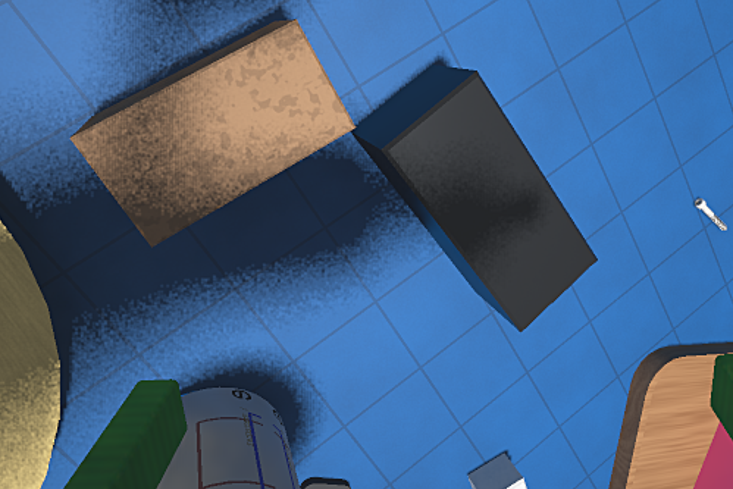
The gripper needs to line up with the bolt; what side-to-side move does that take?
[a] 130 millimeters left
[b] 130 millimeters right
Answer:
b
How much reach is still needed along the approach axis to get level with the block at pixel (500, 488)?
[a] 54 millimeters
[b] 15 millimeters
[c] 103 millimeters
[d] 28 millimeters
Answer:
c
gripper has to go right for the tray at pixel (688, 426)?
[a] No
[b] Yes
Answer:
b
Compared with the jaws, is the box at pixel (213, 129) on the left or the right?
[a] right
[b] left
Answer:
b
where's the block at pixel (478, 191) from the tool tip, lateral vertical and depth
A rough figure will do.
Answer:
12 millimeters right, 9 millimeters up, 86 millimeters forward
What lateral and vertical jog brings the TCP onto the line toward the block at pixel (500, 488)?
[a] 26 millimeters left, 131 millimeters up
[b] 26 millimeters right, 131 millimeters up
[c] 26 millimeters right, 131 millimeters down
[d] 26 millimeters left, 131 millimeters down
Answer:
c
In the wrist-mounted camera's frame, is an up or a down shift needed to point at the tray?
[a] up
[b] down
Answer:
b
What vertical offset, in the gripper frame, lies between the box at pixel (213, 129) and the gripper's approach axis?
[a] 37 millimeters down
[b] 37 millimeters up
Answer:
b
